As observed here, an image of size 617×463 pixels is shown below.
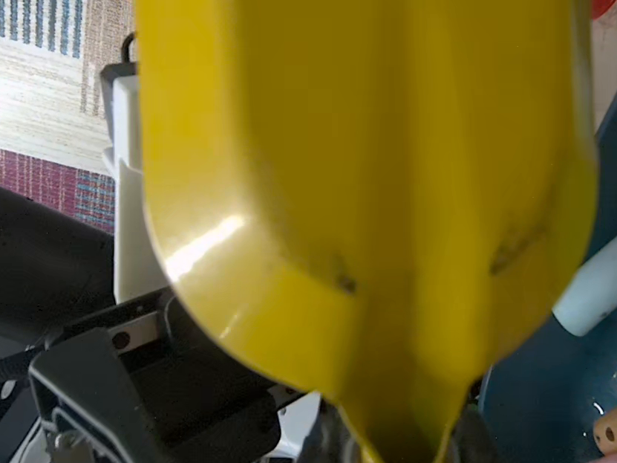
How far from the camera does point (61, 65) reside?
2.123ft

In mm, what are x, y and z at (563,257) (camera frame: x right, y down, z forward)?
(36, 4, 67)

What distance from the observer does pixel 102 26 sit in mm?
615

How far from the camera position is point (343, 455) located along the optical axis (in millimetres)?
81

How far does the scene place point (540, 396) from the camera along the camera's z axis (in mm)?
313

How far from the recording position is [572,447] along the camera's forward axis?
12.18 inches

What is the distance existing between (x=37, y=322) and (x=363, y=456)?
0.213 metres

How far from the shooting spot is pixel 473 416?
8.8 cm

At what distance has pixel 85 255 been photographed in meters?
0.255

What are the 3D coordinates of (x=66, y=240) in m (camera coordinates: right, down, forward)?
(-0.106, 0.001, 0.252)

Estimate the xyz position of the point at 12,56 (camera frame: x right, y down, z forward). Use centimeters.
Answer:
(-34.9, -20.1, 64.9)

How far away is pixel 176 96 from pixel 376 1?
0.087ft

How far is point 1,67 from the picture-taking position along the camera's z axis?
658 millimetres

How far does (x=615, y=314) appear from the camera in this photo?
27.9cm
